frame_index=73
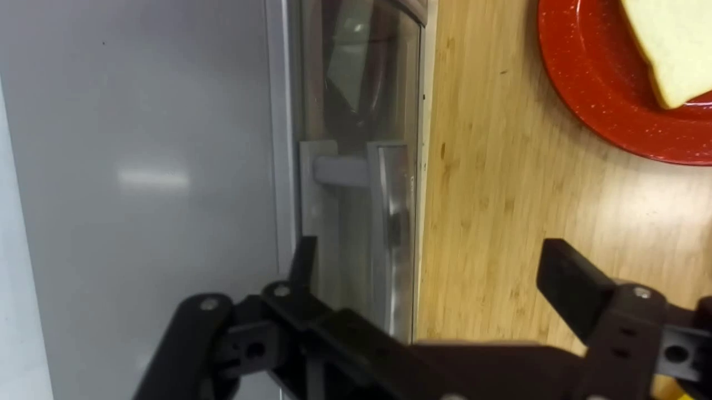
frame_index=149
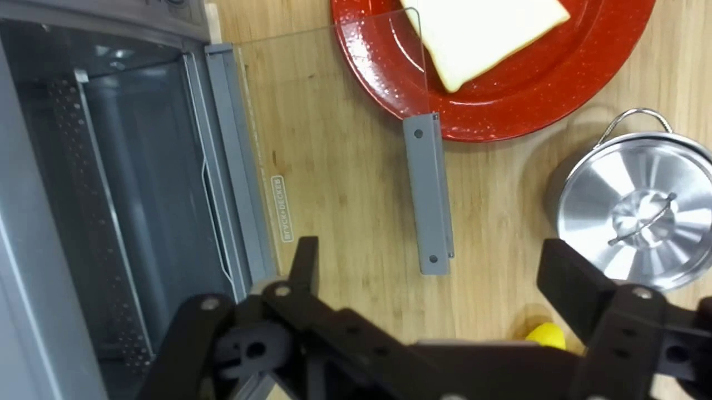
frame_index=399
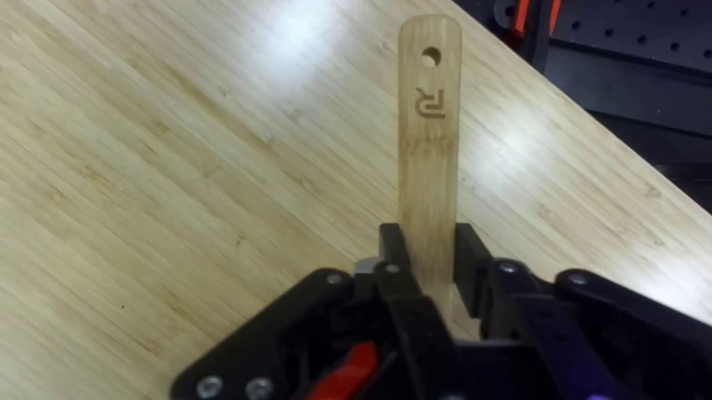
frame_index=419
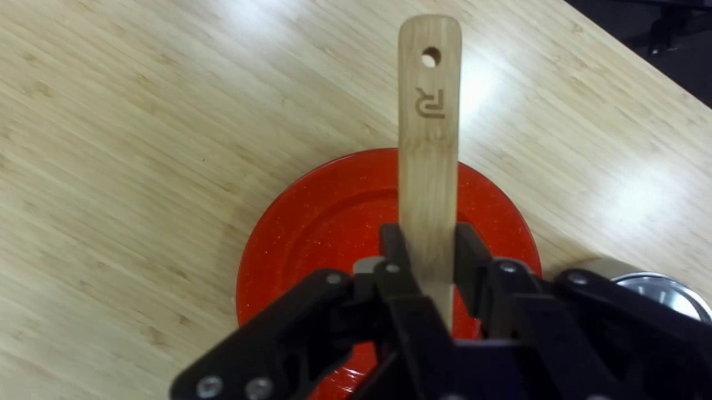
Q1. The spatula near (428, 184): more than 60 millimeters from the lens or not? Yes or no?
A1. Yes

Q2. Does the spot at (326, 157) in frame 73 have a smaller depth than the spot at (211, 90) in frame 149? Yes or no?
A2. Yes

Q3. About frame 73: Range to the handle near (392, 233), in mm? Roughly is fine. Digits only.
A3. 172

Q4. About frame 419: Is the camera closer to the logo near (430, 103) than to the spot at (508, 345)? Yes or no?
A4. No

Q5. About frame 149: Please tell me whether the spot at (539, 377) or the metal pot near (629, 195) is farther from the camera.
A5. metal pot near (629, 195)

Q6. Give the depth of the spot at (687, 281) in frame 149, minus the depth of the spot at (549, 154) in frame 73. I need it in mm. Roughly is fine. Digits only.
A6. -68

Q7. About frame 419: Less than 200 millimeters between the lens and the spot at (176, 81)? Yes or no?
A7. No

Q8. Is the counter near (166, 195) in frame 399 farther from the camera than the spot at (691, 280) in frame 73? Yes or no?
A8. No

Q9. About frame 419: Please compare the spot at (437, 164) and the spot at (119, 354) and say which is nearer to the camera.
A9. spot at (437, 164)

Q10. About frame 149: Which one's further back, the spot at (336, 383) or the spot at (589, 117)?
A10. spot at (589, 117)

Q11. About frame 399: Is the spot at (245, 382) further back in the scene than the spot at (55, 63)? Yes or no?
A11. No

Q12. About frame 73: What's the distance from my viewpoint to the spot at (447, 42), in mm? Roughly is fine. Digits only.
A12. 392

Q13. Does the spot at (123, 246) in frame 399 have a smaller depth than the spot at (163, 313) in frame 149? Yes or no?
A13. Yes

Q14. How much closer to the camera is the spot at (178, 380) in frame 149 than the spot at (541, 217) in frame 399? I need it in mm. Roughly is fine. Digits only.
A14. 163

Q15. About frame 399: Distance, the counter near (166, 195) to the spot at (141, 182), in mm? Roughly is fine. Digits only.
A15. 17

